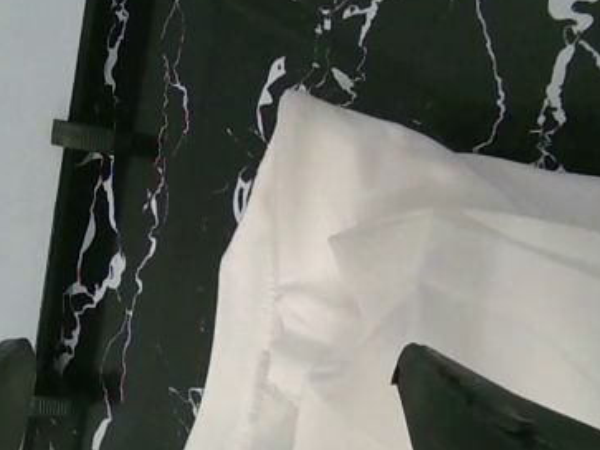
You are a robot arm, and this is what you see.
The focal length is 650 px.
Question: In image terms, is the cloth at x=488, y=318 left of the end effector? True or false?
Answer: False

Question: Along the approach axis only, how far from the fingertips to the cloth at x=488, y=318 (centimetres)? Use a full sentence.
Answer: Measured along the approach axis, the fingertips are short of the cloth at x=488, y=318 by 4.6 cm.

